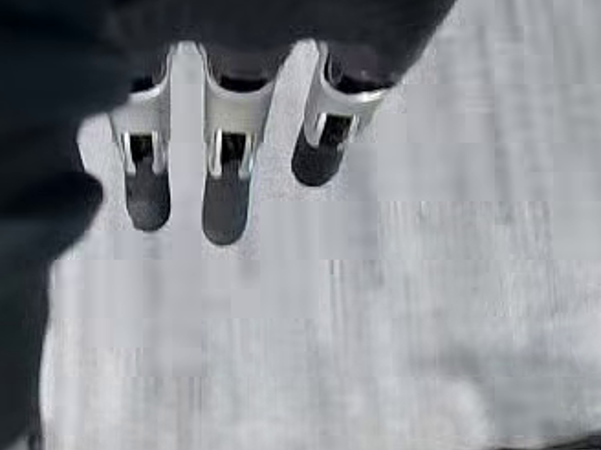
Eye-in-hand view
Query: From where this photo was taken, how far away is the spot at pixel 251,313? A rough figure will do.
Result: Depth: 56 cm.
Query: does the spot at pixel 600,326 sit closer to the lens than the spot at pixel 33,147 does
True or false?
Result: False.
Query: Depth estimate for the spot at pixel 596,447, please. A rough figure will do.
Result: The camera is 50 cm from the spot at pixel 596,447.
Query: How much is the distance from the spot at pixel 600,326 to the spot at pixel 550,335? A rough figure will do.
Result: Roughly 4 cm.
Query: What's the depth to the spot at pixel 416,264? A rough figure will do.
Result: Depth: 56 cm.
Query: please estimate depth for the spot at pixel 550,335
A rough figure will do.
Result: 53 cm.
